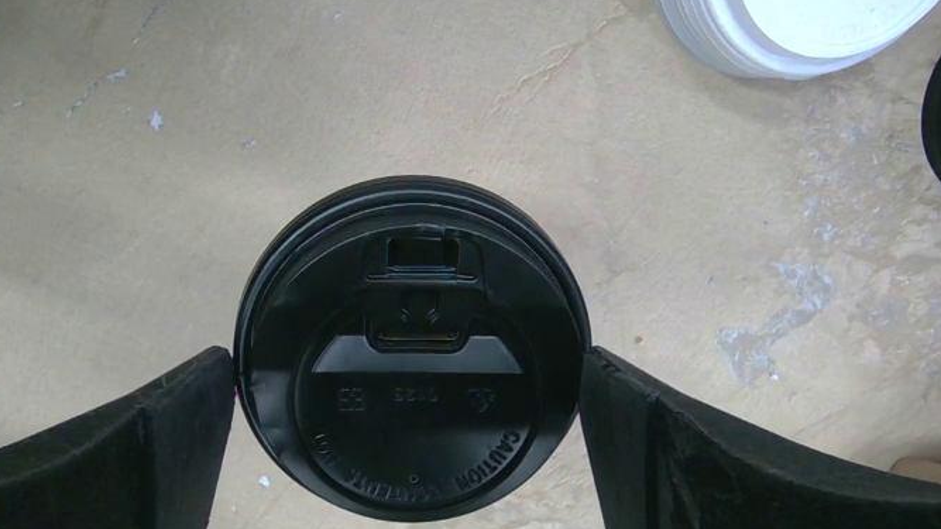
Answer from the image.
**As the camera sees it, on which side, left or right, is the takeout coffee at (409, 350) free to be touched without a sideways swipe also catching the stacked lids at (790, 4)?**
left

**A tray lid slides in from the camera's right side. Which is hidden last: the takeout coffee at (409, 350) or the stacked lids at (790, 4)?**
the takeout coffee

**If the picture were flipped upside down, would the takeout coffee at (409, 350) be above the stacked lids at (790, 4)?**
yes

